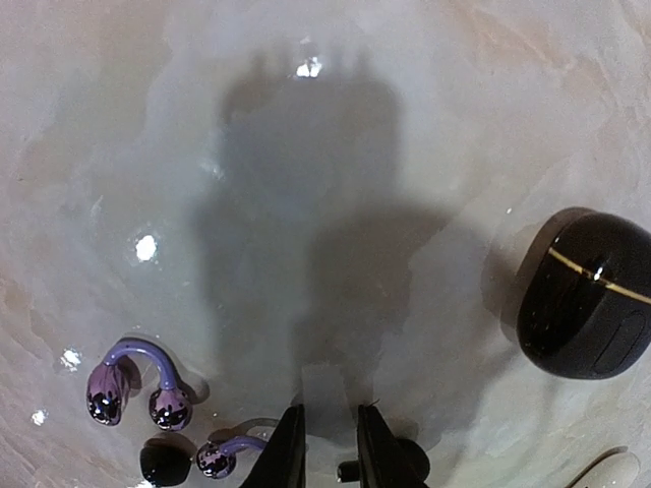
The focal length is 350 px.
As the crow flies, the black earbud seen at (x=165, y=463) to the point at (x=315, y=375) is 2.5 inches.
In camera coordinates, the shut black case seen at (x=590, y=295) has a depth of 2.4 inches.
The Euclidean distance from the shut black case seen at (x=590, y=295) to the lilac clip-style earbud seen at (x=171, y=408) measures 4.2 inches.
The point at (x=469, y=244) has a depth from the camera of 3.0 inches.
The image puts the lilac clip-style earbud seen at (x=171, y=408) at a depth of 3.1 inches.
